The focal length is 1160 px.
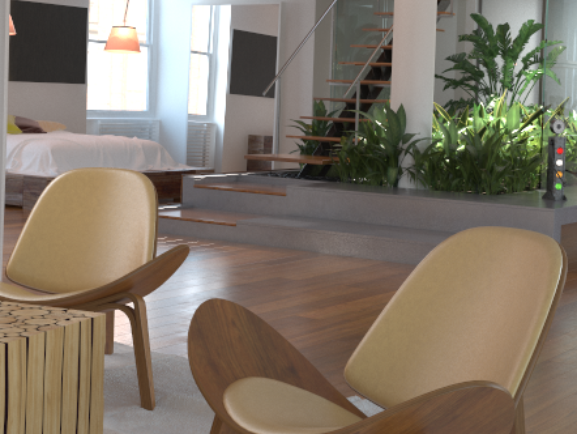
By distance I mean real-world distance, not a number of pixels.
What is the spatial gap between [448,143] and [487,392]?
21.8 feet

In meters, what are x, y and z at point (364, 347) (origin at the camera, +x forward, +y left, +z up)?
(2.87, -0.19, -0.32)

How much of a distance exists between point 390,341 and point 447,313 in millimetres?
158

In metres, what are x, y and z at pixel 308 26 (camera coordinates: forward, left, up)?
(12.95, -0.23, 2.14)

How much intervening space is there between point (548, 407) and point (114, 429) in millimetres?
1496

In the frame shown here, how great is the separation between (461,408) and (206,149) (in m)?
11.7

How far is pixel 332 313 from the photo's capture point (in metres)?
5.61

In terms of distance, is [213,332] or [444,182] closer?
[213,332]

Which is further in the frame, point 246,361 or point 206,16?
point 206,16

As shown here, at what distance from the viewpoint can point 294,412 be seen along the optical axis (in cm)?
257

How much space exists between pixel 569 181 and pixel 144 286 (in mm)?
6106

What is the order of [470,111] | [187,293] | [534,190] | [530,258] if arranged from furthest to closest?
1. [470,111]
2. [534,190]
3. [187,293]
4. [530,258]

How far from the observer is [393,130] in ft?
28.2

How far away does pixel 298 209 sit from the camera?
8.51 metres

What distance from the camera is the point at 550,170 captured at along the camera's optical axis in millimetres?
8061

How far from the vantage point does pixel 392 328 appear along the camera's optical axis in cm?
287

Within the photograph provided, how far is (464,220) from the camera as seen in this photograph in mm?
7735

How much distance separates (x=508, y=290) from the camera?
271 centimetres

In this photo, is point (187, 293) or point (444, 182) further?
point (444, 182)

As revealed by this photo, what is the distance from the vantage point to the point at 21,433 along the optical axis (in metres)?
2.47

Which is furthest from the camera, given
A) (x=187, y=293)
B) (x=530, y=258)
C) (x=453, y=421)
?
(x=187, y=293)

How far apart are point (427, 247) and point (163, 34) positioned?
25.4ft

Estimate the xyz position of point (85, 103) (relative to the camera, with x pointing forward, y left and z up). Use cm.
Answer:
(1306, 229, 128)
